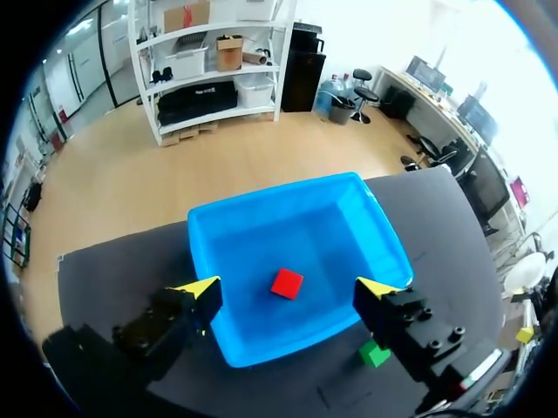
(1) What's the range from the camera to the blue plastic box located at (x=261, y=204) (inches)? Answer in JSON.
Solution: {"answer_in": 8.3}
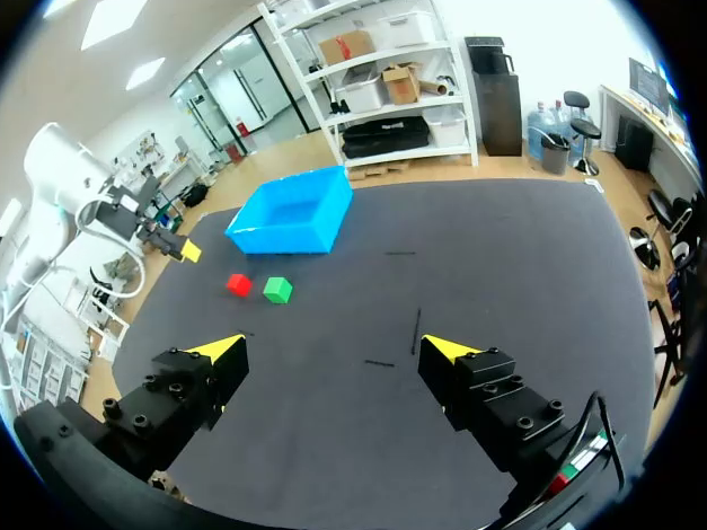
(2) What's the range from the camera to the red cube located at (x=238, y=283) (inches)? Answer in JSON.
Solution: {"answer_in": 15.6}
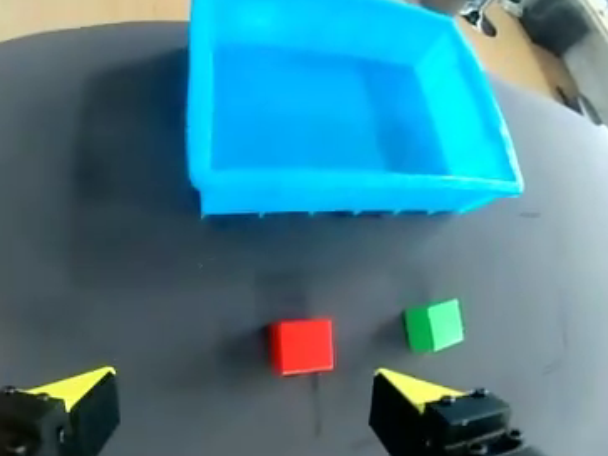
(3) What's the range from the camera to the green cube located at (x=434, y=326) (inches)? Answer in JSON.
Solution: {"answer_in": 8.6}
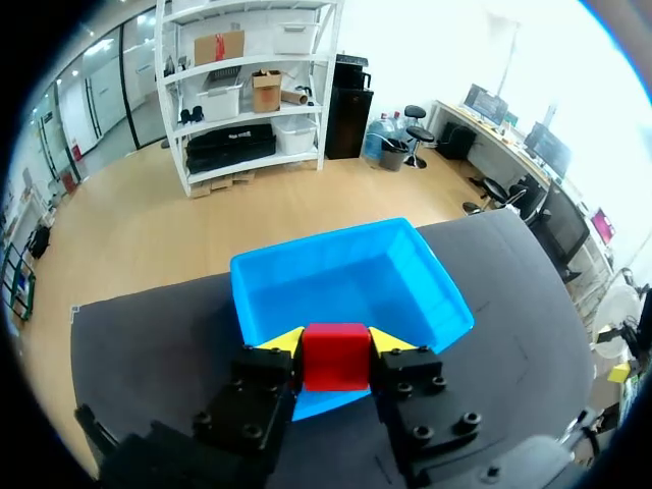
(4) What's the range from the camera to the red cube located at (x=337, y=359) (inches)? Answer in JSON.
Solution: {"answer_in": 3.7}
